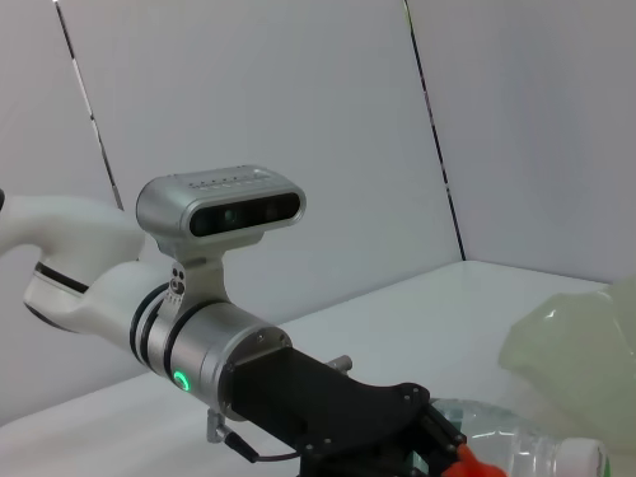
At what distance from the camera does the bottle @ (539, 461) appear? ~40.7 cm
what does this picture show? A white and silver robot arm with a camera mounted on it reaches its black gripper toward a clear plastic bottle on a white surface.
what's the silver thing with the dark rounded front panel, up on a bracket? It's a depth-style camera mounted on the robot arm.
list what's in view robot arm, camera, gripper, clear bottle, pale green translucent item, white table
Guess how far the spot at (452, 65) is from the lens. ~91.5 cm
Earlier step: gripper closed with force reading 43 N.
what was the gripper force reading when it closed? 43 N
